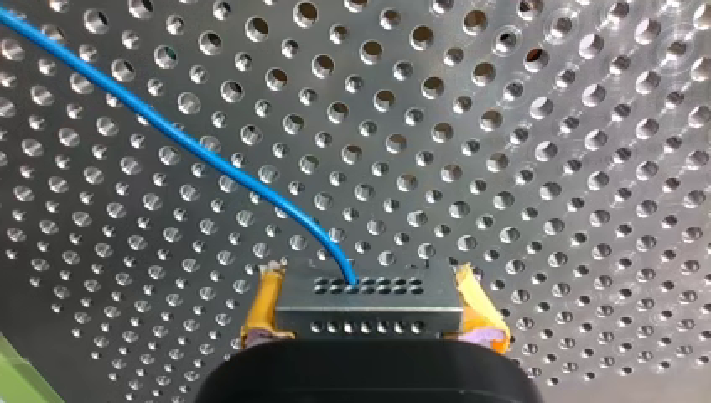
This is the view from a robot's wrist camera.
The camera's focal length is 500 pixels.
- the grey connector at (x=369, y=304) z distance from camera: 108 mm
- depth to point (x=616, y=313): 264 mm
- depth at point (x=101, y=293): 279 mm
